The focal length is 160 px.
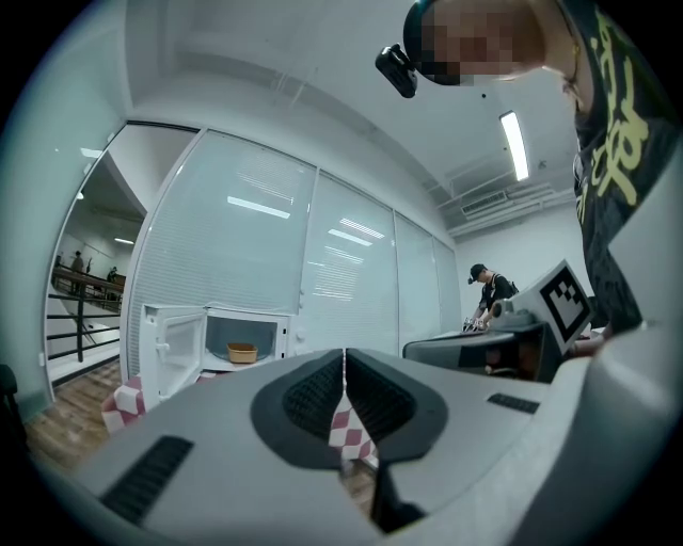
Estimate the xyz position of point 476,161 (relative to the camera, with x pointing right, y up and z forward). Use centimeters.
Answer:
(234.9, 190.2, 198.9)

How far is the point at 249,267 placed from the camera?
911mm

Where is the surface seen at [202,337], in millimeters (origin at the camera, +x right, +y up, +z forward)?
(-485, -235, 429)

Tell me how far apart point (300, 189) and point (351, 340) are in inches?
51.78

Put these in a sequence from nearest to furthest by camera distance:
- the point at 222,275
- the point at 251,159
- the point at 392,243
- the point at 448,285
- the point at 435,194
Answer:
the point at 222,275, the point at 251,159, the point at 392,243, the point at 448,285, the point at 435,194

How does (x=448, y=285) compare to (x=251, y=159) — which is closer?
(x=251, y=159)

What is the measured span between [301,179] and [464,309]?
3539 mm

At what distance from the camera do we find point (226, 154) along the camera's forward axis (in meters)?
0.91

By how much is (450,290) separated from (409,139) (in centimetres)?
264.7

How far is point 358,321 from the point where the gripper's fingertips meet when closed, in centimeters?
125.6

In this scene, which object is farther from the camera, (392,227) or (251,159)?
(392,227)

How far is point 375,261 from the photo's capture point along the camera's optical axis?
5.142 ft

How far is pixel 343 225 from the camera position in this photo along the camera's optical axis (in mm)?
1421

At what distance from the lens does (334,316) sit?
118.4cm

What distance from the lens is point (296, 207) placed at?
46.45 inches

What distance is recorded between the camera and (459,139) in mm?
1735

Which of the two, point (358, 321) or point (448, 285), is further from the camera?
point (448, 285)

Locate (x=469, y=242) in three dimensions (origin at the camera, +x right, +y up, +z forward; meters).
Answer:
(2.798, 0.606, 2.981)

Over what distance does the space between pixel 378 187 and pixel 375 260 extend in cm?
104.3

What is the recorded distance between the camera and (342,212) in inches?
56.91

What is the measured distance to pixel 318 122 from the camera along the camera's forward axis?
61.72 inches

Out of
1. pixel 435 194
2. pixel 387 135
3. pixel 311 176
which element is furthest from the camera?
pixel 435 194

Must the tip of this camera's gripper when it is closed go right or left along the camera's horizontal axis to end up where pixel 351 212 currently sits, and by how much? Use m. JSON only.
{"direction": "right", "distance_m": 0.086}

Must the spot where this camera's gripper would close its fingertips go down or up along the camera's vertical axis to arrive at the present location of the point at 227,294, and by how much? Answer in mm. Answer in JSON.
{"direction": "down", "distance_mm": 91}

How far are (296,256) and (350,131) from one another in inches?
82.72

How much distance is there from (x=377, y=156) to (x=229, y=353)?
2777 mm

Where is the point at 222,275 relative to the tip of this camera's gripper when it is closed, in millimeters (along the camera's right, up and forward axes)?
(-705, 20, 701)
